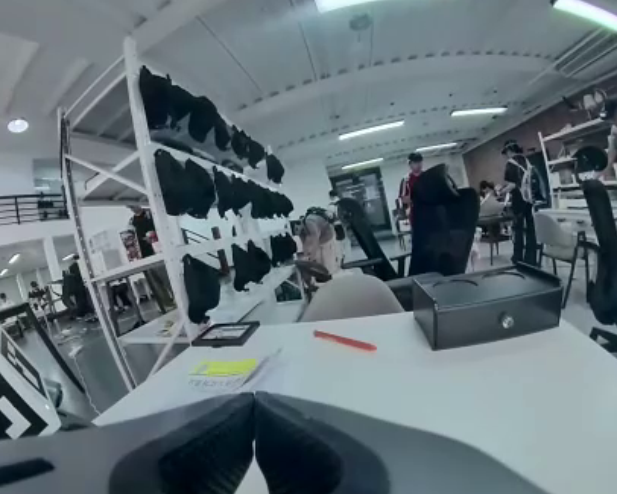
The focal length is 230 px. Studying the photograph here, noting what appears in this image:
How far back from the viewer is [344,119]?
4.15 metres

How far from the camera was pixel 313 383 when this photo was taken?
11.83 inches

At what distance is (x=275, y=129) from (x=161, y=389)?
427.1 centimetres

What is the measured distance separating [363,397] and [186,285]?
0.67 meters

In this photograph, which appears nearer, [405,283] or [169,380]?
[169,380]

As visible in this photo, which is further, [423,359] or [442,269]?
[442,269]

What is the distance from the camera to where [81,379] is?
3.265 feet

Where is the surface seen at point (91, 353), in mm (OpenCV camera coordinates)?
(-2106, 1014, 1465)

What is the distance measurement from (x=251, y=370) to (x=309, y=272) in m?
1.89

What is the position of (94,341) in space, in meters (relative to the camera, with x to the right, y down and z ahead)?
(-2.436, 1.044, 1.776)

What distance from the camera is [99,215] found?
3.74 metres

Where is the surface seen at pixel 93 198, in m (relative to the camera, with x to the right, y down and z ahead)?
(-1.083, -0.301, 0.868)

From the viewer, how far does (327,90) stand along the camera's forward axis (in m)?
2.90

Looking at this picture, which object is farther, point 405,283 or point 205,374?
point 405,283

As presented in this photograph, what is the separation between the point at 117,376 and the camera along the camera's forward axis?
1.07 meters

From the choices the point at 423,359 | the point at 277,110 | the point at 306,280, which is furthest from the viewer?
the point at 277,110

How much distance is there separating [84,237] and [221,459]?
4.166ft

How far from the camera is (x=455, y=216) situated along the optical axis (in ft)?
3.05

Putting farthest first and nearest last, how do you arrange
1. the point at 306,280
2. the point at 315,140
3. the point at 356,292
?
the point at 315,140 → the point at 306,280 → the point at 356,292

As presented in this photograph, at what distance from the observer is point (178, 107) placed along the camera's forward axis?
0.84m

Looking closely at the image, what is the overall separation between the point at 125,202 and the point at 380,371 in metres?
1.48

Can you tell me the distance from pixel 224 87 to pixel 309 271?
2.38m

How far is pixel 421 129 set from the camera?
495.2 cm
